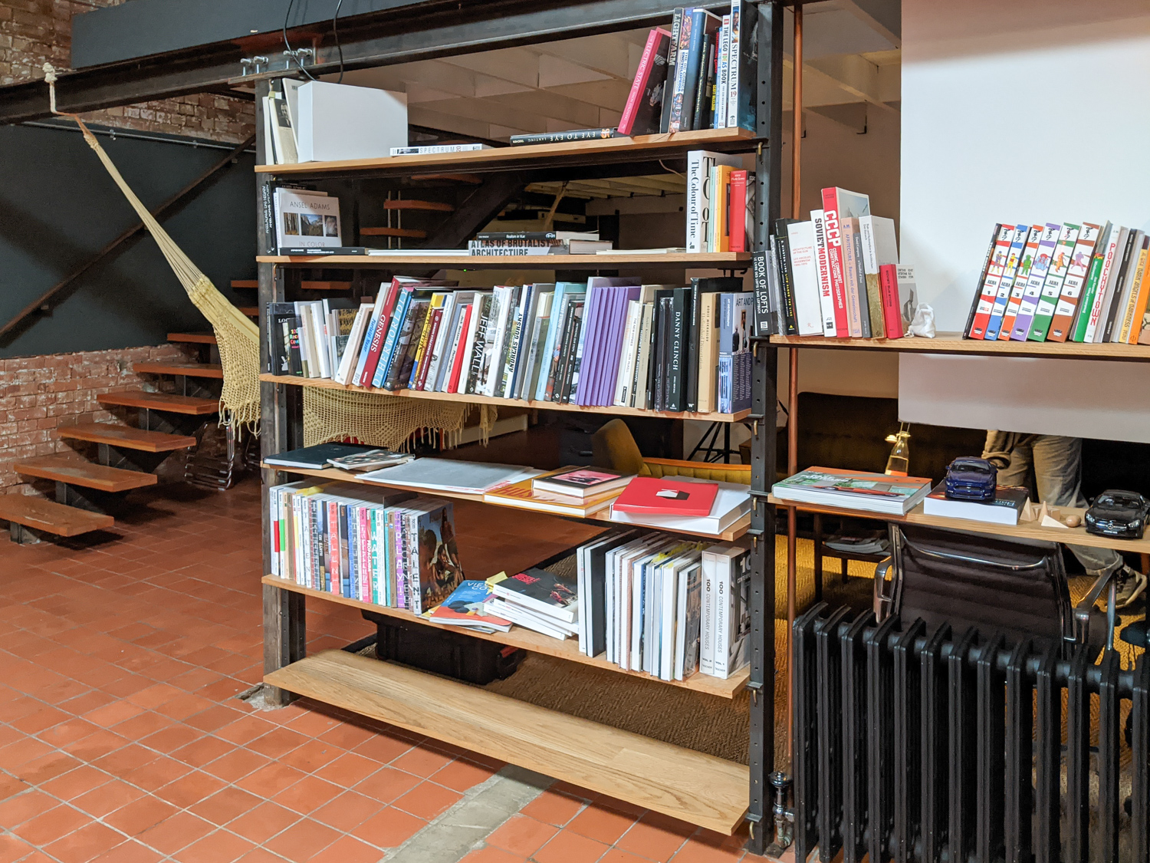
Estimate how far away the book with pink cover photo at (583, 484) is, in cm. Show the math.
Opposite edges: (531, 480), (631, 480)
Actual size ≈ 26.7 cm
Size in pixels = 631 - 531 = 100 px
Focal length ≈ 920 px
Distance from the camera = focal length × actual size / size in pixels = 920 × 26.7 / 100 = 245.6 cm
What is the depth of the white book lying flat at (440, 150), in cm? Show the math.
Opposite edges: (389, 152), (491, 146)
Actual size ≈ 28.0 cm
Size in pixels = √((491 - 389)² + (152 - 146)²) = 102 px
Distance from the camera = focal length × actual size / size in pixels = 920 × 28.0 / 102 = 252.5 cm
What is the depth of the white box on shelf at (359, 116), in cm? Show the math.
Opposite edges: (297, 121), (407, 121)
Actual size ≈ 33.3 cm
Size in pixels = 407 - 297 = 110 px
Distance from the camera = focal length × actual size / size in pixels = 920 × 33.3 / 110 = 278.5 cm
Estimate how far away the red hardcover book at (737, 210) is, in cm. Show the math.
Opposite edges: (738, 169), (736, 252)
Actual size ≈ 19.2 cm
Size in pixels = √((738 - 736)² + (252 - 169)²) = 83 px
Distance from the camera = focal length × actual size / size in pixels = 920 × 19.2 / 83 = 212.8 cm
